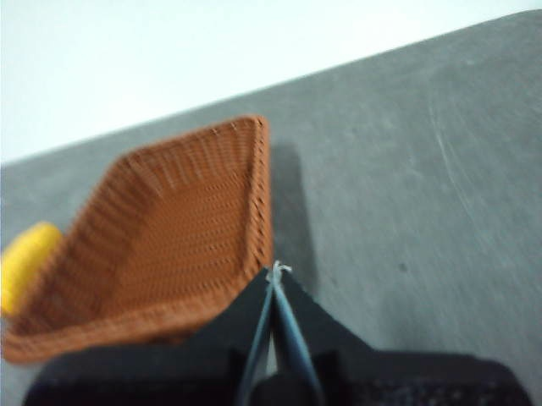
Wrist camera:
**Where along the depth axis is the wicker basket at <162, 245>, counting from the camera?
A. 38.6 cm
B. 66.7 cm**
A. 38.6 cm

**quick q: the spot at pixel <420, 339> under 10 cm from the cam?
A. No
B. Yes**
A. No

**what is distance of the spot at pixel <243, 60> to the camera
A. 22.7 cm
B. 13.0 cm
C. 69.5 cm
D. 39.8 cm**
C. 69.5 cm

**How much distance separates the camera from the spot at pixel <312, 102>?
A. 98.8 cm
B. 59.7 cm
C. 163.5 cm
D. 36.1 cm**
B. 59.7 cm

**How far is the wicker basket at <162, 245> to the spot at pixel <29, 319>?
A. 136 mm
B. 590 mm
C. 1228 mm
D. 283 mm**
A. 136 mm

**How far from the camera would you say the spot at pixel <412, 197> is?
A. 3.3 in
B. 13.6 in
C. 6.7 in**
B. 13.6 in

